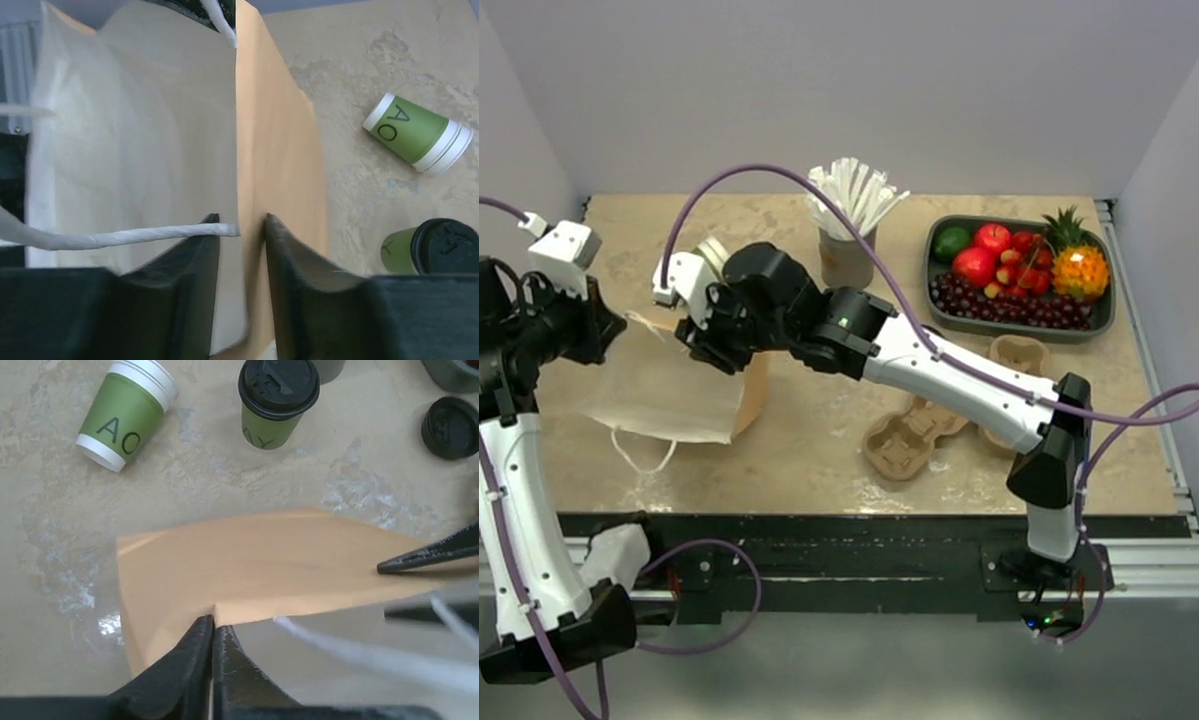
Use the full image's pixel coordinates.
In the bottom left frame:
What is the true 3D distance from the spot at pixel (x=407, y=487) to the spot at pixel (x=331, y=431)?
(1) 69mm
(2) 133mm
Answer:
(2)
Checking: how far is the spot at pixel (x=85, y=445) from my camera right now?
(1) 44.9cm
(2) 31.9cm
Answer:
(1)
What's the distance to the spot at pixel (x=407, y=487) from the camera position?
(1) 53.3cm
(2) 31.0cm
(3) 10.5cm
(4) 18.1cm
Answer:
(1)
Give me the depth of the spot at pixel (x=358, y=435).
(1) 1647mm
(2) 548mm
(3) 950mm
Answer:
(2)
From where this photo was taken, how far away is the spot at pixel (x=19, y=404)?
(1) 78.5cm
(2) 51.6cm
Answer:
(2)
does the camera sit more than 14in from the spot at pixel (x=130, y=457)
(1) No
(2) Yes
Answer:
(2)
